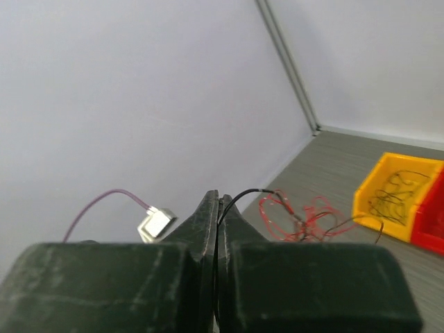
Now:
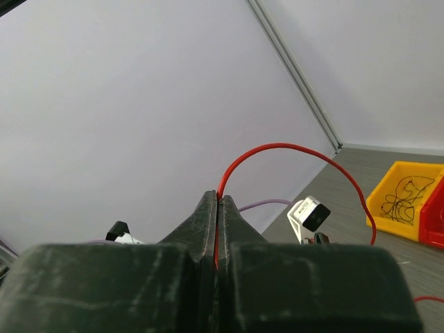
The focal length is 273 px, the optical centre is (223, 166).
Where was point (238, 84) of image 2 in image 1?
[215, 51]
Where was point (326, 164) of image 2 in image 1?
[304, 147]
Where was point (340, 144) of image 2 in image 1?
[318, 126]
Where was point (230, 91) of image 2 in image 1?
[206, 58]
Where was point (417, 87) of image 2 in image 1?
[417, 71]
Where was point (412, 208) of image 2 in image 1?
[402, 206]
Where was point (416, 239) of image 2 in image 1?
[407, 240]
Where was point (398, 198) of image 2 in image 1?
[385, 192]
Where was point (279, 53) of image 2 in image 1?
[264, 18]
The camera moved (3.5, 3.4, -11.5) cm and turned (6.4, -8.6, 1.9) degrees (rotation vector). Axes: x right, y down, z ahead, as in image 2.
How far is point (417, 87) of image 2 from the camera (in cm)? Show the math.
Same point in image 1: (417, 71)
Lens distortion: small
With the camera's turn undone = (417, 71) rotated by (-6.4, 8.6, -1.9) degrees = (474, 87)
Parallax in x = 474 - 417 = 57 px
Pixels from centre = 474 - 223 = 251 px
Depth = (focal length * move right - pixels from centre * move ahead) / parallax = (273 * 3.5 - 251 * (-11.5)) / 57 = (955.5 - (-2886.5)) / 57 = 3842 / 57 = 67.4 cm
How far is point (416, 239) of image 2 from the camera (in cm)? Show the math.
Same point in image 1: (407, 240)
Lens distortion: small
With the camera's turn undone = (407, 240) rotated by (-6.4, 8.6, -1.9) degrees = (487, 278)
Parallax in x = 487 - 416 = 71 px
Pixels from centre = 487 - 223 = 264 px
Depth = (focal length * move right - pixels from centre * move ahead) / parallax = (273 * 3.5 - 264 * (-11.5)) / 71 = (955.5 - (-3036)) / 71 = 3991.5 / 71 = 56.2 cm
